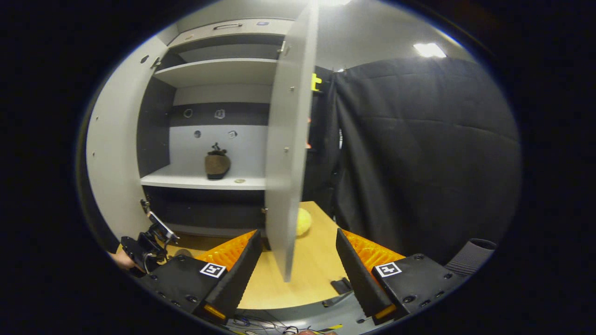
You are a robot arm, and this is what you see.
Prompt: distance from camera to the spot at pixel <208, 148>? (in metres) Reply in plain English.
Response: The distance between the lens and the spot at pixel <208, 148> is 0.595 m.

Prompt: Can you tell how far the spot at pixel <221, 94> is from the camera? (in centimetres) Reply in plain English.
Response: The depth of the spot at pixel <221, 94> is 54.5 cm.

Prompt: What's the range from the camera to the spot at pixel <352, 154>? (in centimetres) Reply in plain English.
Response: Relative to the camera, the spot at pixel <352, 154> sits at a depth of 101.1 cm.

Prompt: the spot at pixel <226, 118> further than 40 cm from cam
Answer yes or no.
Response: yes

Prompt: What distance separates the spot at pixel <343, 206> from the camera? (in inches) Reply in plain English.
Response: The depth of the spot at pixel <343, 206> is 42.6 in.

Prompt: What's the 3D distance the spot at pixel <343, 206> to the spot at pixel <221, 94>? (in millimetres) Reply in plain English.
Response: Going straight from the spot at pixel <343, 206> to the spot at pixel <221, 94> covers 1152 mm.

